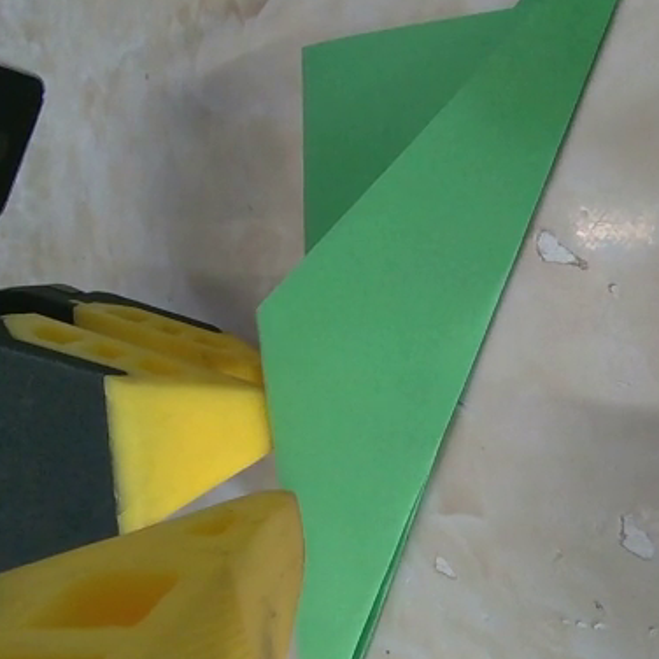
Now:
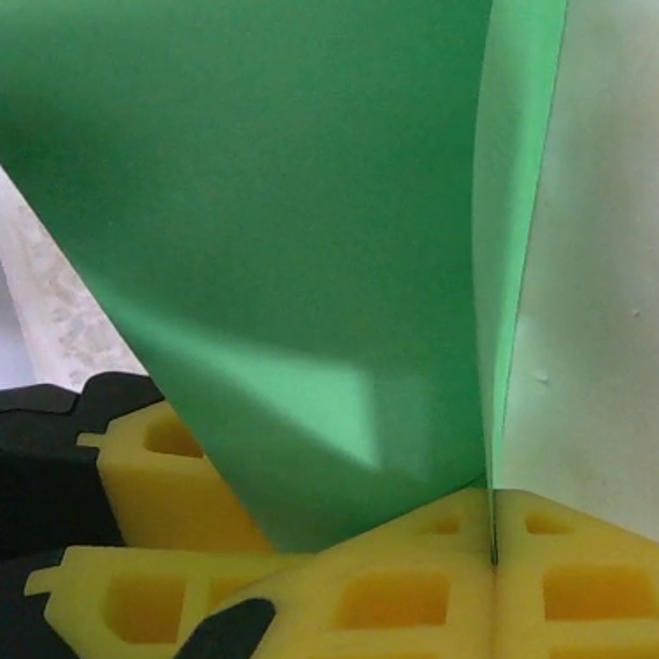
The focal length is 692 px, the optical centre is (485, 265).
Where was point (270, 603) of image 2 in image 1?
on the gripper
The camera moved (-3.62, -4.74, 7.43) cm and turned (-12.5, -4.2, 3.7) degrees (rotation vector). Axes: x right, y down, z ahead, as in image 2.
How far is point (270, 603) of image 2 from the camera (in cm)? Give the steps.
Match in image 1: it moves with the camera, so can't triangulate
Depth by eye ≈ 6.3 cm
